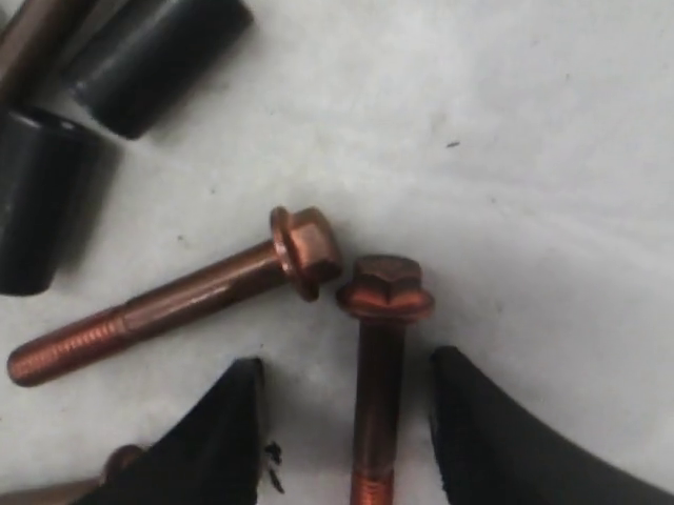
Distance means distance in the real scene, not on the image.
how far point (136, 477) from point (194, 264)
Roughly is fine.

0.04 m

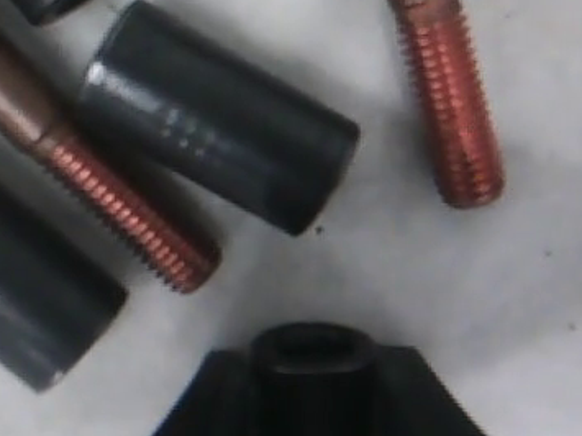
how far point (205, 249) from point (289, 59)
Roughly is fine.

0.03 m

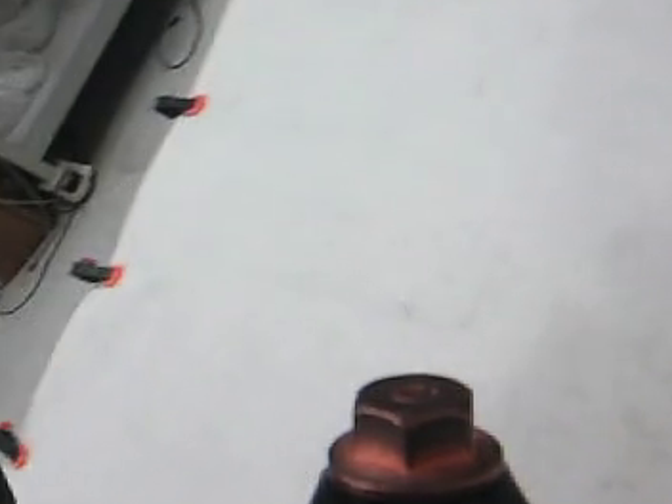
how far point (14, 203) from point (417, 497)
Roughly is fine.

2.34 m

